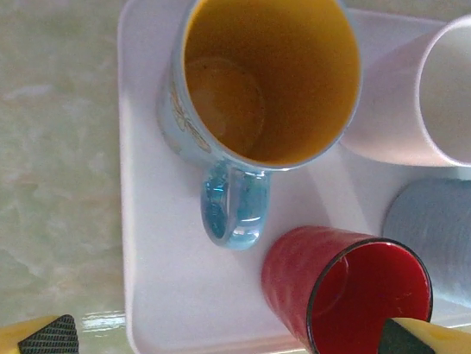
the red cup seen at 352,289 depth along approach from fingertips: 13.8 centimetres
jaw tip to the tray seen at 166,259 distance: 16.2 centimetres
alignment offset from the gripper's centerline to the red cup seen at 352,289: right: 10.0 centimetres, down: 11.8 centimetres
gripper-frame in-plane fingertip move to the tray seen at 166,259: left: 4.5 centimetres, down: 8.4 centimetres
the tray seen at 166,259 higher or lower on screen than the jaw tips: higher
